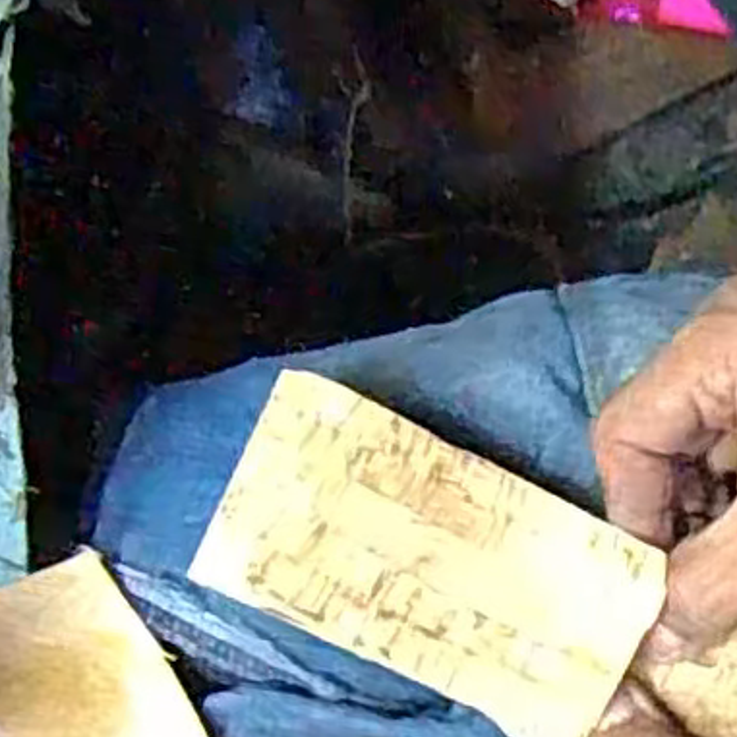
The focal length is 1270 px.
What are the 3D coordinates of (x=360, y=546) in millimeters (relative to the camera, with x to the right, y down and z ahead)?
(-2, 46, 322)

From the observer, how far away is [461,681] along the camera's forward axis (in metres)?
0.326

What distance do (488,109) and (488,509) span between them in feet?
2.223

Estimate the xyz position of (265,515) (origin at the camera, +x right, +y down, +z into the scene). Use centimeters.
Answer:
(-2.6, 3.8, 32.4)

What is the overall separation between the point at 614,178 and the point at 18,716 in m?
0.726

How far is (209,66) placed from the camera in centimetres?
93.0

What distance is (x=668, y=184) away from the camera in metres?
0.986

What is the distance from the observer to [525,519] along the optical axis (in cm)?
33.5

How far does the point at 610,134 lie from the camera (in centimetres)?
97.9

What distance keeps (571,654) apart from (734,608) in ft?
0.152

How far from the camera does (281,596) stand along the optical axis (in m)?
0.316

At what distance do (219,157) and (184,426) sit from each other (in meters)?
0.559

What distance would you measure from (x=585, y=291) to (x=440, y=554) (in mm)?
118

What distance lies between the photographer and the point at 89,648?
1.218ft

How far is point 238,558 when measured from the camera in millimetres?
321

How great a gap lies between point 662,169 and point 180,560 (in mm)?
701

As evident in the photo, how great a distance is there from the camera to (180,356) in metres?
0.937

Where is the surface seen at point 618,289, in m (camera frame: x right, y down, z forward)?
(0.081, -0.025, 0.405)
